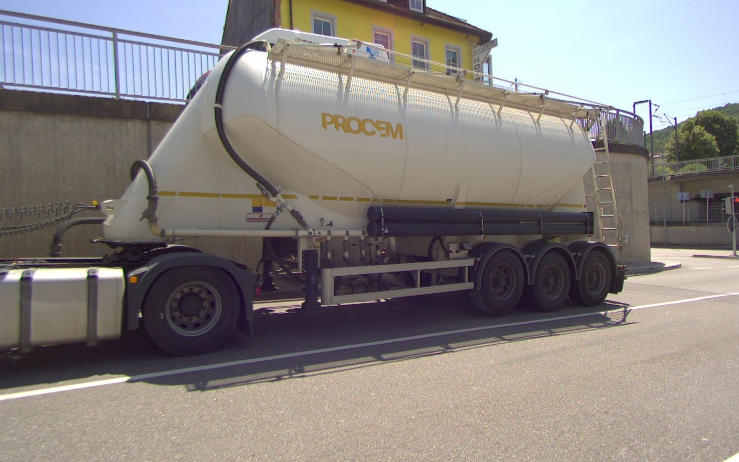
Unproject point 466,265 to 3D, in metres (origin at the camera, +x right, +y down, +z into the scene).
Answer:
(1.69, 0.58, 7.66)

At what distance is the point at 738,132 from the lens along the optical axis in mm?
76498

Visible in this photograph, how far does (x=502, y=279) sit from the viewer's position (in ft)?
23.9

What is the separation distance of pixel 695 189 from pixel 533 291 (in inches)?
1699

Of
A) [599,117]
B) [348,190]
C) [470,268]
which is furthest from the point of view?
[599,117]

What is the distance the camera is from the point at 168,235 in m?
5.36

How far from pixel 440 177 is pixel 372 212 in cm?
117

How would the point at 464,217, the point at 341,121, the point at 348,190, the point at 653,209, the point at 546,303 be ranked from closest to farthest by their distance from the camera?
the point at 341,121 < the point at 348,190 < the point at 464,217 < the point at 546,303 < the point at 653,209

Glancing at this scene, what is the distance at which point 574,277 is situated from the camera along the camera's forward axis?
833cm

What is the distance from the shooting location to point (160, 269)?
180 inches

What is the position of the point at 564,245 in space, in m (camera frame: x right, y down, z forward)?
(3.84, 0.28, 8.65)

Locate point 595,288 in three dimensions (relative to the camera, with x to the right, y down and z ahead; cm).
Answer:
(442, 107, 866)

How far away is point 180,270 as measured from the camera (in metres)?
4.68

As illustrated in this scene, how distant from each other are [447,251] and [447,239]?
0.21m

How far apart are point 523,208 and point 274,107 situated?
4.71 m

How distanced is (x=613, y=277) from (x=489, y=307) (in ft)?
9.90

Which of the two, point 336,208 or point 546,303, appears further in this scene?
point 546,303

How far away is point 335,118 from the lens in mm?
5616

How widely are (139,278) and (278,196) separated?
2085 millimetres

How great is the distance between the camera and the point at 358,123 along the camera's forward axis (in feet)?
18.9

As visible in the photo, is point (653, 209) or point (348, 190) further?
point (653, 209)

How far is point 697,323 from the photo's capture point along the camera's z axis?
6905 mm
